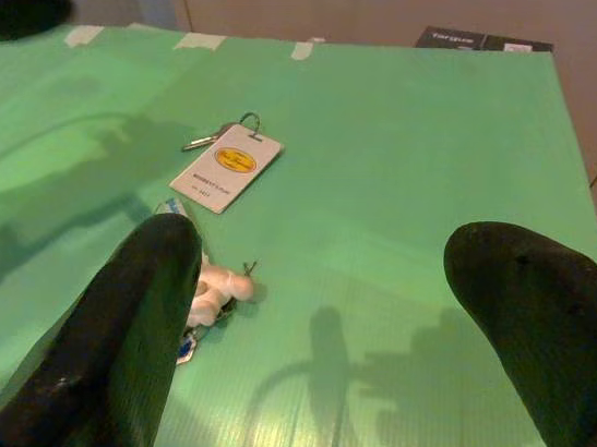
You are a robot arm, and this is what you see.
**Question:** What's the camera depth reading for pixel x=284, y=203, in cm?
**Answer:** 30.7

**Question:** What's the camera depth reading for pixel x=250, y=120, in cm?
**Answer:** 36.7

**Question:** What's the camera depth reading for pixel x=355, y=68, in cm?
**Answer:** 41.0

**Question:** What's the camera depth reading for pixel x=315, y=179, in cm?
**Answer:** 32.0

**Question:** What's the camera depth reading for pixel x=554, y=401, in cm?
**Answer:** 7.2

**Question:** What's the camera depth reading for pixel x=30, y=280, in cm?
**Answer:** 27.5

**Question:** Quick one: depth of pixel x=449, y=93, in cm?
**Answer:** 37.8

